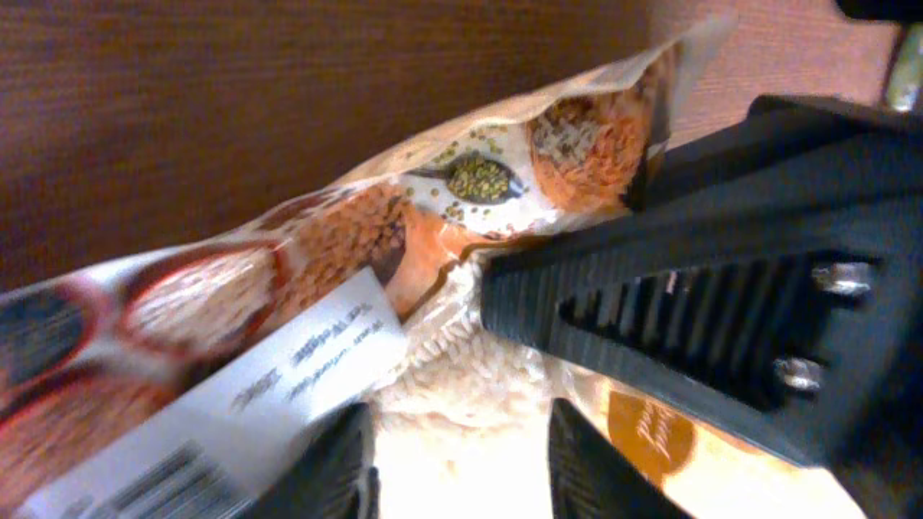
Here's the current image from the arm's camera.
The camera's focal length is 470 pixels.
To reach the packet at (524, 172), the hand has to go right.
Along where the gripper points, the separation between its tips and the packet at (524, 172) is 1.6 cm.
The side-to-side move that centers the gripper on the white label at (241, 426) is 3.5 cm to the left.
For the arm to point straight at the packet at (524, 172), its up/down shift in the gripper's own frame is 4.8 cm up.
